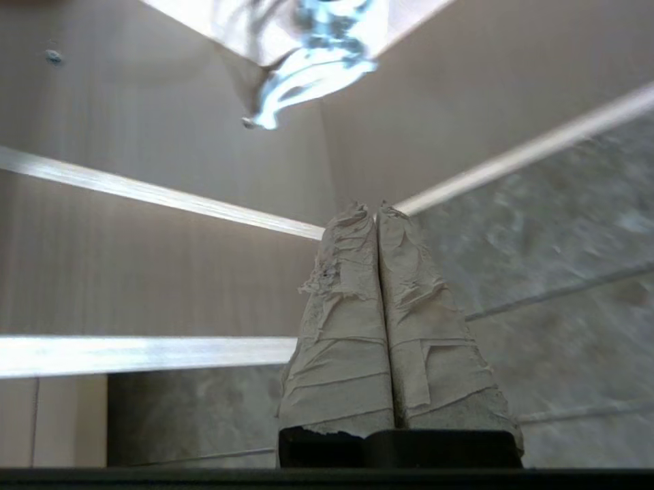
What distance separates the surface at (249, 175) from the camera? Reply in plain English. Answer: The range from the camera to the surface at (249, 175) is 30.7 cm.
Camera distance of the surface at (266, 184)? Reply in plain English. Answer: Along the camera's viewing axis, the surface at (266, 184) is 31.2 cm out.
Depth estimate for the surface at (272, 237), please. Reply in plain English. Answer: In camera coordinates, the surface at (272, 237) has a depth of 30.4 cm.
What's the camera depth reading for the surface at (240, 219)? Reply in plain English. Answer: By my estimate, the surface at (240, 219) is 29.0 cm from the camera.
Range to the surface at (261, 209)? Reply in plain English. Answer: From the lens, the surface at (261, 209) is about 30.2 cm away.
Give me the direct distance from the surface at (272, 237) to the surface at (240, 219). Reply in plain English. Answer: The segment joining the surface at (272, 237) and the surface at (240, 219) has a length of 2.7 cm.
